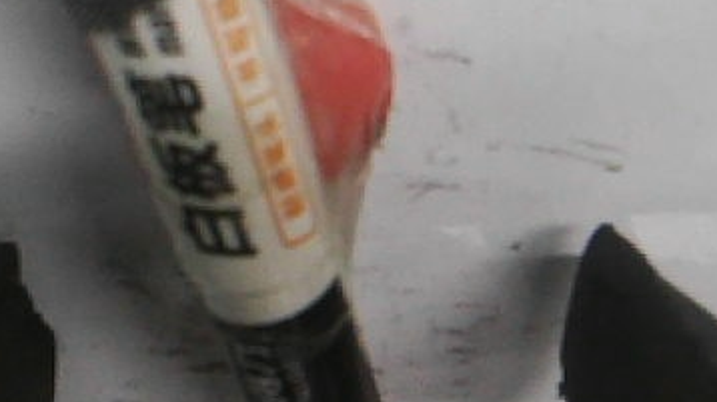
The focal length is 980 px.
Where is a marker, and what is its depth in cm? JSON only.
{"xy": [197, 67], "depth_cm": 8.3}
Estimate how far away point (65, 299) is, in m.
0.129
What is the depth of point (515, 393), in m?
0.141
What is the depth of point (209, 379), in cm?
13.8
